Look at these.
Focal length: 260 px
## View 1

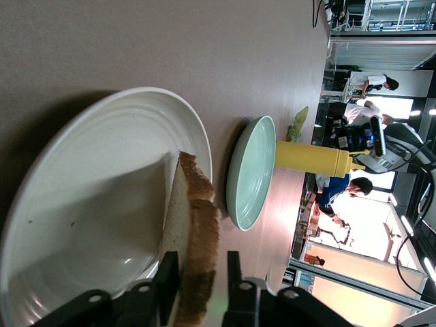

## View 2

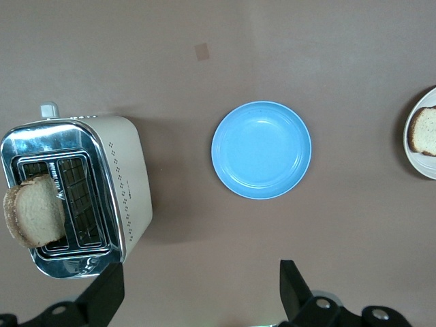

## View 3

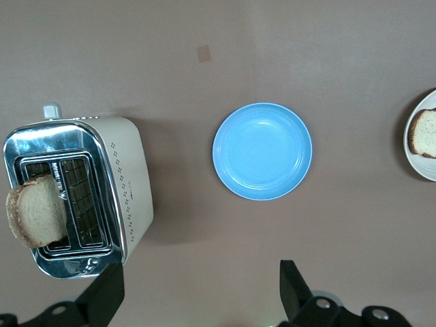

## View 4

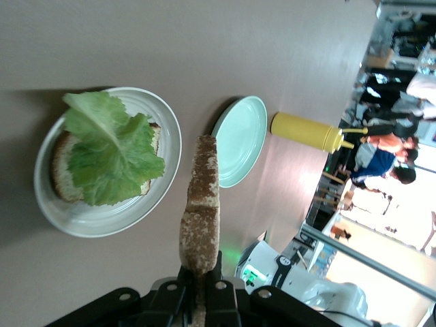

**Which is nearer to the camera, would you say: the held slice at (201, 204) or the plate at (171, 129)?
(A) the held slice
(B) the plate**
(A) the held slice

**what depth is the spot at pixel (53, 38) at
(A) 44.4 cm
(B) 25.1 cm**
(B) 25.1 cm

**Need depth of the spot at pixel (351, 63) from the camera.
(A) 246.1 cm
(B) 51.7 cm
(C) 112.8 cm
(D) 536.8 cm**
(C) 112.8 cm

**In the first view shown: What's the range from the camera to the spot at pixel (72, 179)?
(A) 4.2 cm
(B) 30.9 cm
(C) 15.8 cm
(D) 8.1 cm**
(C) 15.8 cm

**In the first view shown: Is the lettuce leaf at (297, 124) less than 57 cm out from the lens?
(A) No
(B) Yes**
(A) No

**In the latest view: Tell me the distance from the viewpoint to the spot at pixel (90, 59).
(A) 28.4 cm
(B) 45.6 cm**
(A) 28.4 cm

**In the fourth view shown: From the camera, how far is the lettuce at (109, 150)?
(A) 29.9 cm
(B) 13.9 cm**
(A) 29.9 cm

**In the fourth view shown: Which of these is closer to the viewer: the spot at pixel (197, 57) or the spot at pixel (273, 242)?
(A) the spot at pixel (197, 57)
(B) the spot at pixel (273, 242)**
(A) the spot at pixel (197, 57)

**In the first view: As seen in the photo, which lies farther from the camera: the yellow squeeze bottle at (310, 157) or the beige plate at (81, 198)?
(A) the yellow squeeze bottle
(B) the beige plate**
(A) the yellow squeeze bottle

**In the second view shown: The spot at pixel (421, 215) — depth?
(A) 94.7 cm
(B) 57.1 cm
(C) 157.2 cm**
(B) 57.1 cm

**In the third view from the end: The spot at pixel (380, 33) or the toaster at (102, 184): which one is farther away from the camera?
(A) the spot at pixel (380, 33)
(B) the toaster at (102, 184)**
(A) the spot at pixel (380, 33)

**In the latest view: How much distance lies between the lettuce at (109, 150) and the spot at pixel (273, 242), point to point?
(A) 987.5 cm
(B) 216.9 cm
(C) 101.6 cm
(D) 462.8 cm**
(C) 101.6 cm

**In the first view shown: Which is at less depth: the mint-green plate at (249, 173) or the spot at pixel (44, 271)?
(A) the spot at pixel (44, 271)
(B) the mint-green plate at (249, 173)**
(A) the spot at pixel (44, 271)

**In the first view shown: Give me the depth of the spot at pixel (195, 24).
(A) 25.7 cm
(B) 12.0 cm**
(A) 25.7 cm

